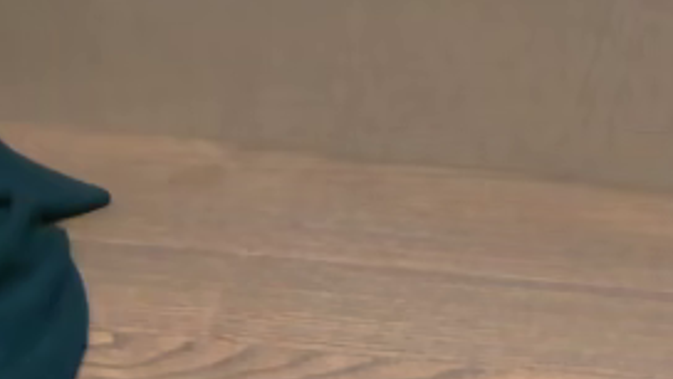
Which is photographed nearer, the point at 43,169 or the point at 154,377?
the point at 154,377

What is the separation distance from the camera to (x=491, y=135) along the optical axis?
61.7 cm

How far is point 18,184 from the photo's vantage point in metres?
0.498

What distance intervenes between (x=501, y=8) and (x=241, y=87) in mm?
192

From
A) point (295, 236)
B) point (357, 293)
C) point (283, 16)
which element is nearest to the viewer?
point (357, 293)

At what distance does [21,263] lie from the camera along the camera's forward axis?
0.419m

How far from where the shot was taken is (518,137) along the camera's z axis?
0.618m

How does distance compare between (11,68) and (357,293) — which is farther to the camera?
(11,68)

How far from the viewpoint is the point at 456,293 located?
0.468m

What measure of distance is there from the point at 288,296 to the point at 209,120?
0.688 feet

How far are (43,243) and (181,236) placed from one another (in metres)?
0.082

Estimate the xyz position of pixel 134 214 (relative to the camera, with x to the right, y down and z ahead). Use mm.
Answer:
(-127, 16, 504)

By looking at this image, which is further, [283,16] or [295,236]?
[283,16]

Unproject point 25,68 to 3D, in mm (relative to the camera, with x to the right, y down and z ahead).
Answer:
(-224, -87, 586)

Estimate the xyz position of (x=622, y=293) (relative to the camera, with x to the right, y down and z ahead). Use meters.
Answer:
(0.175, 0.064, 0.492)

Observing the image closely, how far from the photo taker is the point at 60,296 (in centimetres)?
40.4

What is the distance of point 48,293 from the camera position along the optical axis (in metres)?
0.402

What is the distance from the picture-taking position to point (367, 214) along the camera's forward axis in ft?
1.783

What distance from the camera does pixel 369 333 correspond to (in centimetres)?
42.1

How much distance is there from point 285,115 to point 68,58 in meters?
0.161

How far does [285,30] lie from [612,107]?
24.8 centimetres

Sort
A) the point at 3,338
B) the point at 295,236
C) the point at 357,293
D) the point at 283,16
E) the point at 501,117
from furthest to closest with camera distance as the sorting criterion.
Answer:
the point at 501,117 → the point at 283,16 → the point at 295,236 → the point at 357,293 → the point at 3,338

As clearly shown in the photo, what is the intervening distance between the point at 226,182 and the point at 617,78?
293 millimetres
